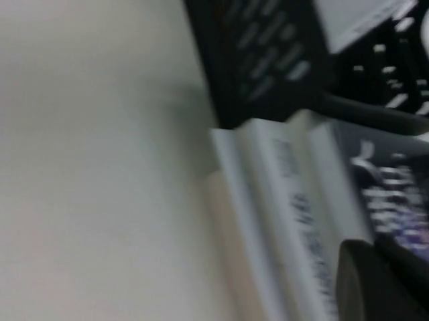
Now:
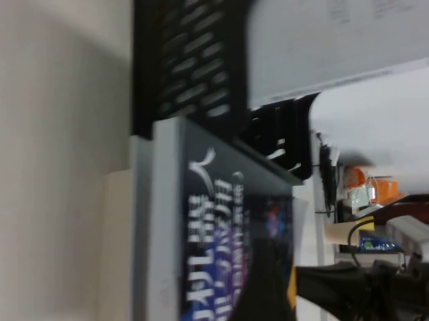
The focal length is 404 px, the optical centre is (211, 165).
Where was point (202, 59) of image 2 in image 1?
[262, 21]
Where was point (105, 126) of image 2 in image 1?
[189, 128]
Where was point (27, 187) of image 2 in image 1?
[126, 211]
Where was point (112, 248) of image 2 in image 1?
[230, 250]
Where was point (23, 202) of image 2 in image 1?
[126, 226]
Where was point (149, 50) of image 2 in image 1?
[210, 37]
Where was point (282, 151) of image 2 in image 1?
[404, 91]
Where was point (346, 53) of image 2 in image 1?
out of view
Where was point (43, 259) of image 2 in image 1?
[162, 277]
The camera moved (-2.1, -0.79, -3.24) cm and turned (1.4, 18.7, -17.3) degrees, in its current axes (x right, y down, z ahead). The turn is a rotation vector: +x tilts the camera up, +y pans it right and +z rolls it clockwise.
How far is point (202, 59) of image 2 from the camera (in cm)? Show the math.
In image 1: (262, 21)
Lens distortion: small
Corrected for the turn = (262, 21) rotated by (-1.4, -18.7, 17.3) degrees = (170, 34)
Disparity in x = 170 − 202 = -32 px
Pixels from centre = 170 − 211 = -41 px
Depth = (focal length × move right − pixels from centre × move ahead) ÷ disparity = (404 × (-2.1) − (-41) × (-3.24)) ÷ (-32) = (-848.4 − 132.84) ÷ (-32) = -981.24 ÷ (-32) = 30.7 cm
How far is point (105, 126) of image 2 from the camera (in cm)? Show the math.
In image 1: (189, 128)
Lens distortion: small
Corrected for the turn = (189, 128) rotated by (-1.4, -18.7, 17.3) degrees = (63, 110)
Disparity in x = 63 − 105 = -42 px
Pixels from centre = 63 − 211 = -148 px
Depth = (focal length × move right − pixels from centre × move ahead) ÷ disparity = (404 × (-2.1) − (-148) × (-3.24)) ÷ (-42) = (-848.4 − 479.52) ÷ (-42) = -1327.92 ÷ (-42) = 31.6 cm
